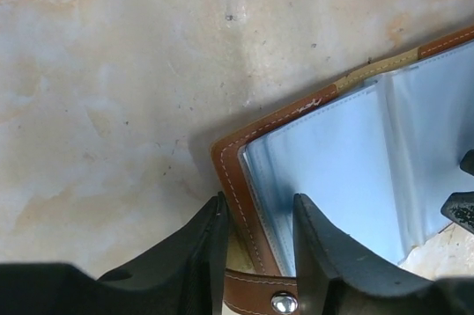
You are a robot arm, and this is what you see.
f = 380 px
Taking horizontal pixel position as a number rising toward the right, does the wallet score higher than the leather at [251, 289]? yes
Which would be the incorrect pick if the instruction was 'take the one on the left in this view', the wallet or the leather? the wallet
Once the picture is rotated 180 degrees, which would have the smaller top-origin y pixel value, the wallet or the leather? the leather
